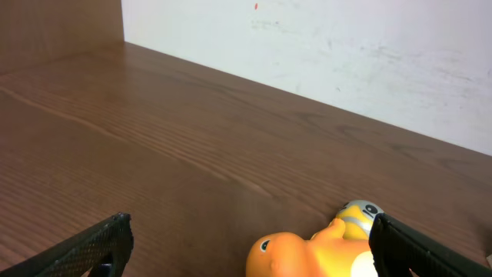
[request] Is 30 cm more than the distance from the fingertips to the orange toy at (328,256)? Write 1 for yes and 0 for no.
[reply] 1
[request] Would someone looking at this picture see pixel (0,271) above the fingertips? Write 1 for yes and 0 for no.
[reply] 0
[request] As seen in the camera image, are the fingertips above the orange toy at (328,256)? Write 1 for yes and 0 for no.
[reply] 1
